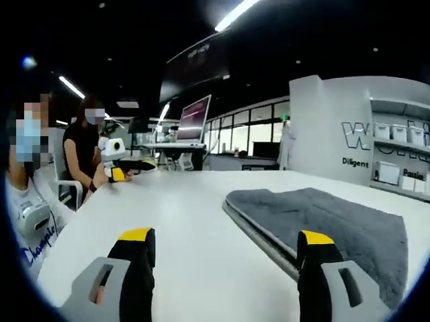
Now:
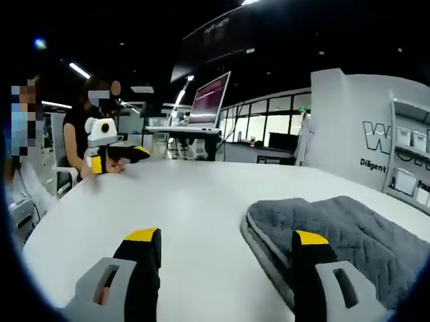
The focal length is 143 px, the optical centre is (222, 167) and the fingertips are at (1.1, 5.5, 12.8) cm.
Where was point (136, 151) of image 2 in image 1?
[144, 163]
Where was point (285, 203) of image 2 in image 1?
[252, 191]
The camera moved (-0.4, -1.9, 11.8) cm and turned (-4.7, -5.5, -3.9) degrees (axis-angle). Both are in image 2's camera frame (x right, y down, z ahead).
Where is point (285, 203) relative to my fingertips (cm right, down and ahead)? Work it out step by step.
In image 1: (252, 191)
Lens distortion: too large to triangulate
Depth by eye ≈ 19.6 cm
Right of the camera ≈ 9.6 cm
Down from the camera ≈ 5.5 cm
From the fingertips = (right, down, depth) - fingertips = (9.6, 5.5, 19.6) - (1.1, 5.5, 12.8) = (8.5, 0.0, 6.8) cm
Would closing now pinch that exact spot? no
